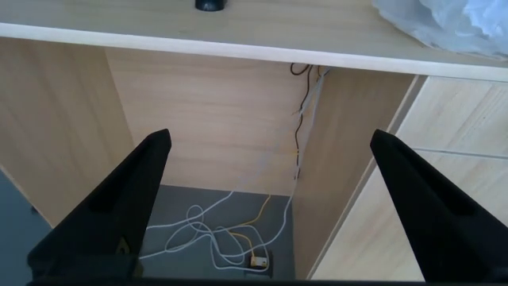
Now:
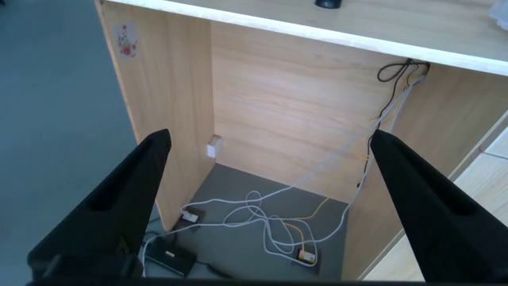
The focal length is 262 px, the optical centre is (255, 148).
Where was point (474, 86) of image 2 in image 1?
[372, 76]
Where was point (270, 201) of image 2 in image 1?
[212, 213]
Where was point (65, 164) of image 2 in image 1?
out of view
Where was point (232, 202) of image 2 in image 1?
[172, 225]
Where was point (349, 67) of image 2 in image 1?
[261, 64]
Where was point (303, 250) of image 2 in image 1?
[254, 256]
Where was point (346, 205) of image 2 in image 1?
[288, 198]
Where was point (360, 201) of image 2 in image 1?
[300, 192]
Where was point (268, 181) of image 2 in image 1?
[207, 191]
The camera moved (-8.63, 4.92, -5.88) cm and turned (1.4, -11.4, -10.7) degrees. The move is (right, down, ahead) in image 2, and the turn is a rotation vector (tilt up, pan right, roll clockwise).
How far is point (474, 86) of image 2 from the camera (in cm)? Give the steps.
Same point in image 1: (372, 76)
Lens distortion: small
Without the rotation = (372, 76) rotated by (-1.4, 11.4, 10.7) degrees = (453, 105)
Parallax in x = 453 − 474 = -21 px
Pixels from centre = 453 − 255 = 198 px
Depth = (focal length × move right − pixels from centre × move ahead) ÷ parallax = (262 × (-8.63) − 198 × (-5.88)) ÷ (-21) = (-2261.06 − (-1164.24)) ÷ (-21) = -1096.82 ÷ (-21) = 52.2 cm
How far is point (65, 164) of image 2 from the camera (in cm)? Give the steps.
Same point in image 1: out of view, so can't triangulate
Depth by eye ≈ 133.7 cm
